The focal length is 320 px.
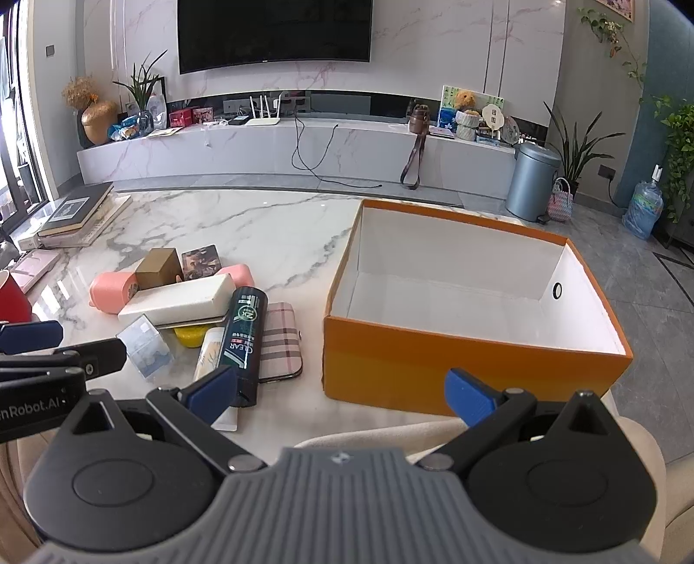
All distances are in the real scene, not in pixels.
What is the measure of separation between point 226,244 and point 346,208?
0.24 meters

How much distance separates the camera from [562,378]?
0.768 feet

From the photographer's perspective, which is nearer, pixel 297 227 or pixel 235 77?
pixel 297 227

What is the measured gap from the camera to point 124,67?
1530 mm

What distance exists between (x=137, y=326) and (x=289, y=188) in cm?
150.3

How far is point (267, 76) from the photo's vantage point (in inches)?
65.21

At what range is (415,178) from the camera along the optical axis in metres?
1.75

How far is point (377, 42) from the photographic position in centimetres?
145.2

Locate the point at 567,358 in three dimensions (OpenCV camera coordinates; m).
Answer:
(0.186, 0.054, 0.219)

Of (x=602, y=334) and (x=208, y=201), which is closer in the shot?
(x=602, y=334)

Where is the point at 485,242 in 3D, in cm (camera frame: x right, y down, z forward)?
(19.0, -6.7, 40.1)

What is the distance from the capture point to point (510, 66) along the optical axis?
1.40 meters

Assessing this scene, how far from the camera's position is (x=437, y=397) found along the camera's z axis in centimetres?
28.1

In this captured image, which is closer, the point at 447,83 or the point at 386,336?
the point at 386,336

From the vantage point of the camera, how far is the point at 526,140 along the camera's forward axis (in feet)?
5.28

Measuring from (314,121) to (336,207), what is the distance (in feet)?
4.44

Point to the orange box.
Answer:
[473, 369]

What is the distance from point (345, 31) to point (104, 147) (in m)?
1.88
